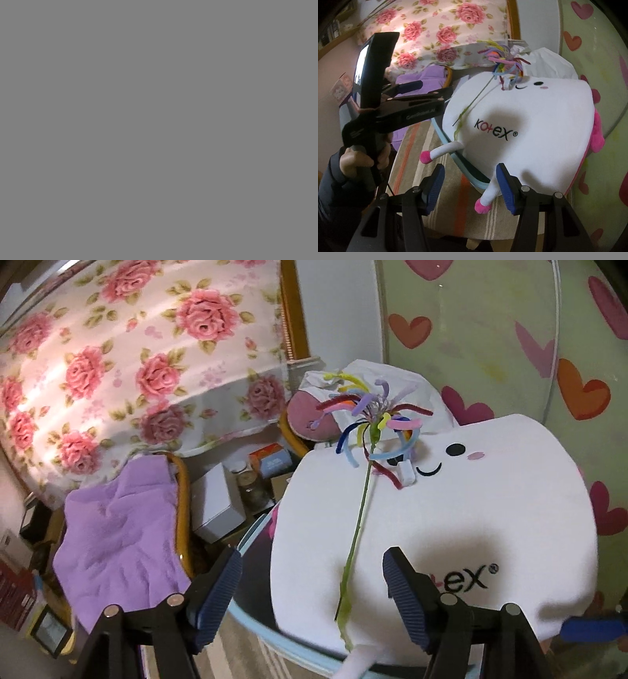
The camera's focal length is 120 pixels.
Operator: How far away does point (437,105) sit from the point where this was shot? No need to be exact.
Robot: Somewhere near 0.13 metres.
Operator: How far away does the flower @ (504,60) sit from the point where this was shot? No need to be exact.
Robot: Somewhere near 0.21 metres.
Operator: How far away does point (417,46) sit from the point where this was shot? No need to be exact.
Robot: Somewhere near 0.75 metres.
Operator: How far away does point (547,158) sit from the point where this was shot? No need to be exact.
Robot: Somewhere near 0.14 metres.
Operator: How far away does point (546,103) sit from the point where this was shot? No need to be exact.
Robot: Somewhere near 0.18 metres.
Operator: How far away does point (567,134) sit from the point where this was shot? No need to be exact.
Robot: Somewhere near 0.13 metres.
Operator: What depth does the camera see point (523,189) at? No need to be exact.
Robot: Roughly 0.08 metres.
